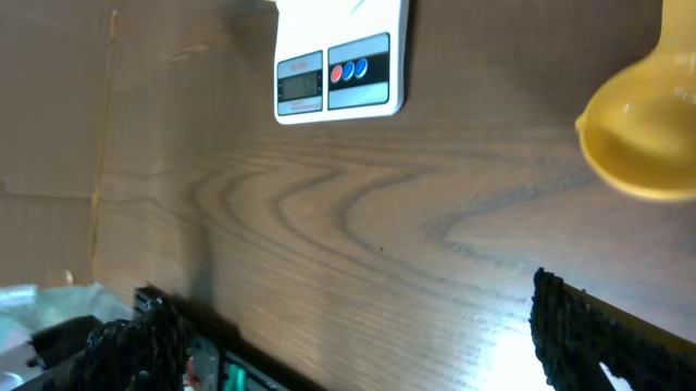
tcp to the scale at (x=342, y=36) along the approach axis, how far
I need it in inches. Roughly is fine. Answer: 10 in.
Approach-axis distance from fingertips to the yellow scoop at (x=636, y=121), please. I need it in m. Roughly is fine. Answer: 0.10 m.
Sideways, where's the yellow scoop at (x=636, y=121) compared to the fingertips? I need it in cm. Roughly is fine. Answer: Right 14 cm.
